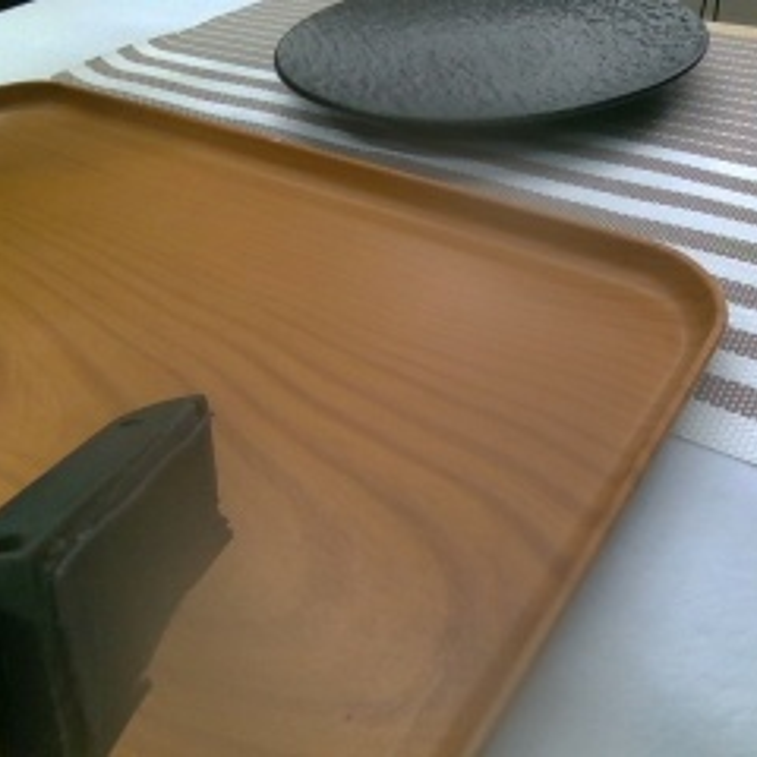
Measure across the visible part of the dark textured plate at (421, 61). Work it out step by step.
Physical size ≈ 19.0 cm
Edge pixels: (275, 63), (695, 63)
Size in the image = 695 - 275 = 420 px
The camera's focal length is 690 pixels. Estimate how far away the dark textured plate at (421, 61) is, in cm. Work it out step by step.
Depth = focal length × physical size / size in the image = 690 × 19.0 / 420 = 31.2 cm
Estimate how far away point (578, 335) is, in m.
0.197
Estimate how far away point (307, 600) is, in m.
0.143
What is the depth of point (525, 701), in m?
0.129
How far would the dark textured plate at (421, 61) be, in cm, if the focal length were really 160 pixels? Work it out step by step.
Depth = focal length × physical size / size in the image = 160 × 19.0 / 420 = 7.2 cm
